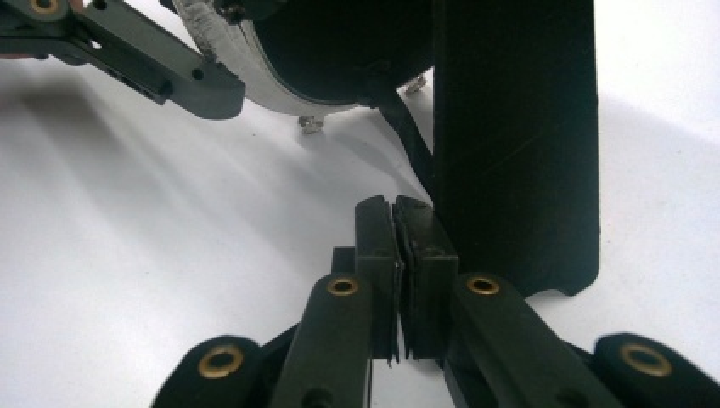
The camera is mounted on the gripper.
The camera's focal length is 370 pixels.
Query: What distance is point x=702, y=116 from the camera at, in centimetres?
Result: 17.7 centimetres
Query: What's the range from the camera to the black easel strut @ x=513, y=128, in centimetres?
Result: 8.5 centimetres
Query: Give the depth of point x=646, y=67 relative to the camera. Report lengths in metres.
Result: 0.197 metres
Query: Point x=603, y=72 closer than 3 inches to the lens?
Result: no
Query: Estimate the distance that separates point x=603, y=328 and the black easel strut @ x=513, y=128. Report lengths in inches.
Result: 3.4 inches
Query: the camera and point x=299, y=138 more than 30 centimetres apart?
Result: no
